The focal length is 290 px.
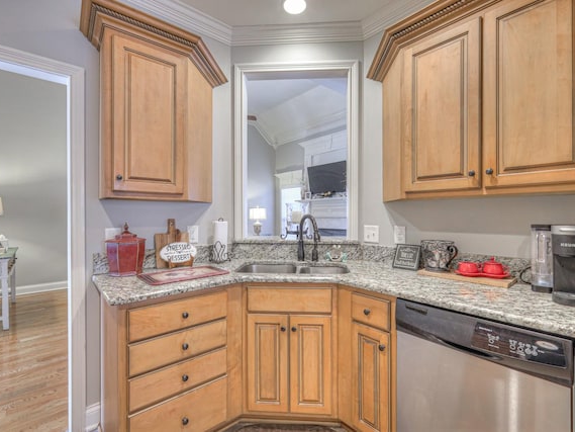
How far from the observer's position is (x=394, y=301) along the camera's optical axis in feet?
4.71

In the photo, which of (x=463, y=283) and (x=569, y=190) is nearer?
(x=569, y=190)

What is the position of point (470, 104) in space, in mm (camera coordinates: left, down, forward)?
(-931, -565, 1465)

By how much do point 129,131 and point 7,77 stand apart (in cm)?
499

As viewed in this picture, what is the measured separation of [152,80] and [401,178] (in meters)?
1.61

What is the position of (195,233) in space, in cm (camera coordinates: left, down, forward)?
(69, 13, 219)

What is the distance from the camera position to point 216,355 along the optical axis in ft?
5.36

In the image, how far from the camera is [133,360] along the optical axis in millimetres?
1366

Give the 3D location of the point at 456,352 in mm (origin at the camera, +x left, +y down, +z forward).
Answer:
(-700, 565, 1195)

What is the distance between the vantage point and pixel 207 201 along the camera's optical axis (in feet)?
6.97

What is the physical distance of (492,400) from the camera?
3.59 feet

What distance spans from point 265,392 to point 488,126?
1.88 meters

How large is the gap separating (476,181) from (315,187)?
433 centimetres

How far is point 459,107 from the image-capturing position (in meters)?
1.51

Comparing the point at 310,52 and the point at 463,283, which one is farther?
the point at 310,52

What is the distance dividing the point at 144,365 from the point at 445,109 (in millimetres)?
2009

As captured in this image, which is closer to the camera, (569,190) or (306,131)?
(569,190)

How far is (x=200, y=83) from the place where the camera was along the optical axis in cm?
203

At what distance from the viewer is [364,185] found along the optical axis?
2268 mm

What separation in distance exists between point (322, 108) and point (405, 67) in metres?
3.96

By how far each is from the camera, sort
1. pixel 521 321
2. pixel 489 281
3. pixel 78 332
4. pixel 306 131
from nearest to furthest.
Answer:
pixel 521 321 < pixel 489 281 < pixel 78 332 < pixel 306 131

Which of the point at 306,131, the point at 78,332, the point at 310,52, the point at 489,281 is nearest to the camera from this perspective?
the point at 489,281

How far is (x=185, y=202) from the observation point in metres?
2.15
